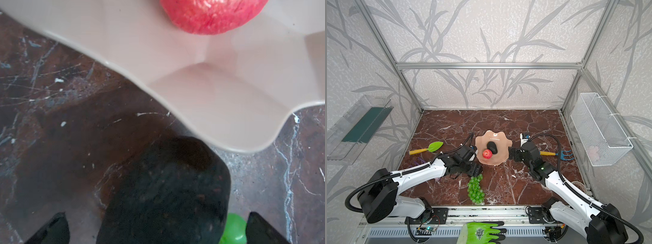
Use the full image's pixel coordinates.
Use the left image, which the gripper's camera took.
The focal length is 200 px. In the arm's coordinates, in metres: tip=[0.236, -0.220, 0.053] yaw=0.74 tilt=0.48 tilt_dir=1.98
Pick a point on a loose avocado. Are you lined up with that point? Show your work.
Loose avocado: at (162, 211)
Spot straight below the gripper: (155, 226)
Error right in the image: about 0.002 m
Error up in the image: about 0.010 m
Image right, in the arm's axes = (cos(yaw), sin(yaw)) = (cos(0.74), sin(0.74)) = (0.738, 0.674)
Image up, in the arm's axes = (-sin(yaw), cos(yaw)) = (-0.674, 0.738)
Move = error right * image right + error up * image up = 0.002 * (0.738, 0.674) + 0.010 * (-0.674, 0.738) = (-0.005, 0.009) m
Target = tip + move = (0.236, -0.220) + (-0.005, 0.009) = (0.231, -0.211) m
Distance to move = sqrt((-0.005)^2 + 0.009^2) = 0.010 m
Lined up (within 0.02 m)? 0.010 < 0.02, so yes
